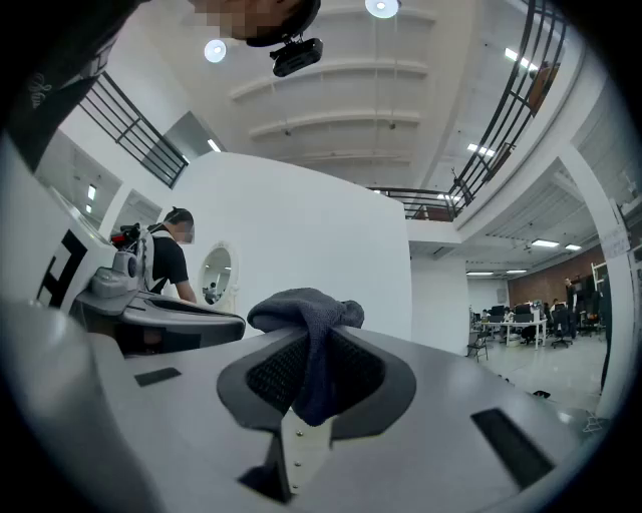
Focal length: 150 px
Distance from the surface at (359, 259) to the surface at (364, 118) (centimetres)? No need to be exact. The distance is about 400 cm.
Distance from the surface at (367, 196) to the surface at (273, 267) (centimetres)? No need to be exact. The distance is about 104 cm.
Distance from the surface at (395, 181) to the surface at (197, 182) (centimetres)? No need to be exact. The distance is about 524 cm.
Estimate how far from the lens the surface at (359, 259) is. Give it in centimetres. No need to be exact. 113 cm.
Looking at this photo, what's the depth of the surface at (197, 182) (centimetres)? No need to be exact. It's about 189 cm away.
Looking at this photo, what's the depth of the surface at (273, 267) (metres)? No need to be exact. Looks like 1.21 m.
